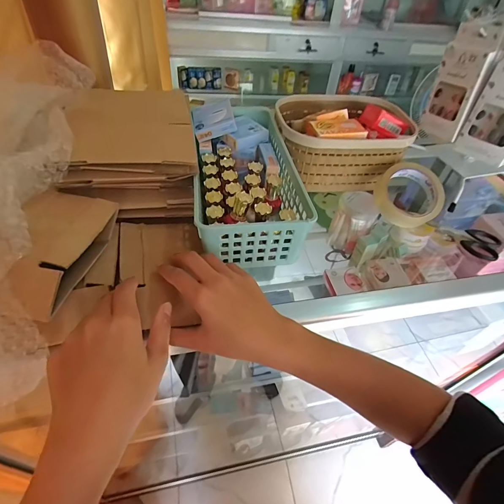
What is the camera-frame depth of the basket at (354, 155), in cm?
53.7
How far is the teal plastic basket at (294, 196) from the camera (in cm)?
45.6
